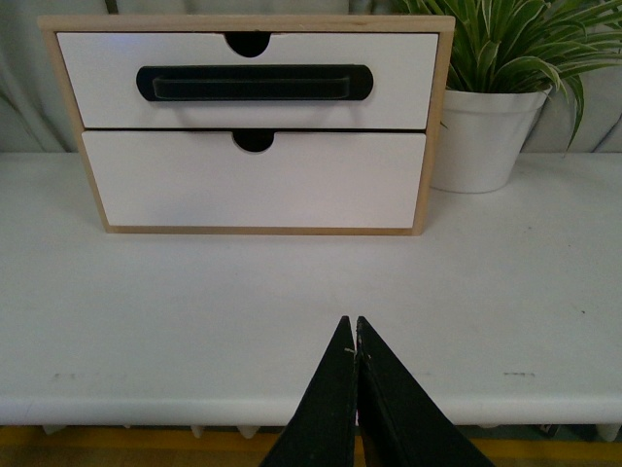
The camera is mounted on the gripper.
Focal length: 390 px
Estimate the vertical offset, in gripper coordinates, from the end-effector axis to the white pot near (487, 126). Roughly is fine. It's 5 cm down.
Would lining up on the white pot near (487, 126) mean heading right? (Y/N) Y.
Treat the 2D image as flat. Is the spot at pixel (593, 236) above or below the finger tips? The spot at pixel (593, 236) appears above the finger tips in the 2D image.
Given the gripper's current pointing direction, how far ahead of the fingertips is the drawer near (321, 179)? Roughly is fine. About 28 cm, forward only.
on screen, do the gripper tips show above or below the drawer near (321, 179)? The gripper tips appear below the drawer near (321, 179) in the frame.
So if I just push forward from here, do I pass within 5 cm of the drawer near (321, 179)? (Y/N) N.
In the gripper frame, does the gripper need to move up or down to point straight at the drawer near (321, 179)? Shift down.
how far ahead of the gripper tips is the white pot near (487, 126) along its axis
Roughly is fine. Approx. 39 cm.
